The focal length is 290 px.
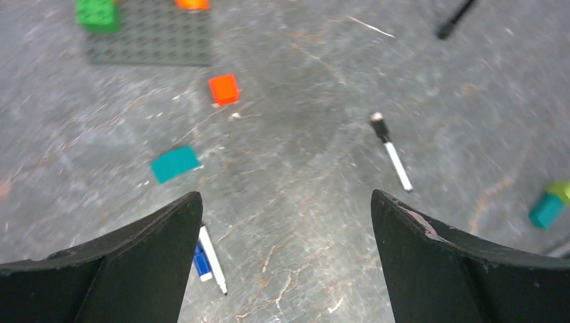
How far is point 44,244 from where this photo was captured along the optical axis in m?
0.293

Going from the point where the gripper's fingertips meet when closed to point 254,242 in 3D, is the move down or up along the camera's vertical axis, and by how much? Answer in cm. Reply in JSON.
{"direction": "down", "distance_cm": 7.4}

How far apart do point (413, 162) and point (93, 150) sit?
1.261 feet

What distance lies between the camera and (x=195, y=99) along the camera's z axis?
334mm

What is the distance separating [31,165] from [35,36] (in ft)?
0.447

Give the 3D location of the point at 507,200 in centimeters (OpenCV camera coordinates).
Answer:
(31.6, 5.5, 41.7)

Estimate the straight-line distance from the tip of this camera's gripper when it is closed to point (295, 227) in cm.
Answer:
20.8

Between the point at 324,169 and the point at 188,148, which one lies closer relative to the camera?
the point at 188,148

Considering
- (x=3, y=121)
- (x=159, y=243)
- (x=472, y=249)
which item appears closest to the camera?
(x=472, y=249)

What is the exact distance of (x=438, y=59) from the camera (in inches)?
16.05

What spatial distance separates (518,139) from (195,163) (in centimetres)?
45.9

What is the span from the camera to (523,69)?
0.439 metres

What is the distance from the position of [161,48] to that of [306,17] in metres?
0.180

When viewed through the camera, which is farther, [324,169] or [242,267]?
[324,169]

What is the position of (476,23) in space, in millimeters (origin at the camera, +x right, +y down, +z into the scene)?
(276, -205, 426)

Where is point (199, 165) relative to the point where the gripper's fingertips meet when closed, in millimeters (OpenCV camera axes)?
(-100, -15, 181)

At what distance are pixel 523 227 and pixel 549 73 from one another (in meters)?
0.246

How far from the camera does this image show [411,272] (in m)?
0.100

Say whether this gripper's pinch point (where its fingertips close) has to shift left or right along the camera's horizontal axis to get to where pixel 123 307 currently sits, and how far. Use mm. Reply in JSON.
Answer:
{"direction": "left", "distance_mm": 43}

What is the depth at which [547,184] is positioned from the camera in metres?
0.434

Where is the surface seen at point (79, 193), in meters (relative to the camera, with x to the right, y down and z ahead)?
(-0.221, 0.033, 0.303)

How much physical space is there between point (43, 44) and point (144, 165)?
16.4 cm

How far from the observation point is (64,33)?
12.19 inches

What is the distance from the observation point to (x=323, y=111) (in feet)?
1.200

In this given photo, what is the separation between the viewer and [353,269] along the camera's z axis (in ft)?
1.182

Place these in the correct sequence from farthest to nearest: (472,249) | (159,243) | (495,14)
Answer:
(495,14)
(159,243)
(472,249)
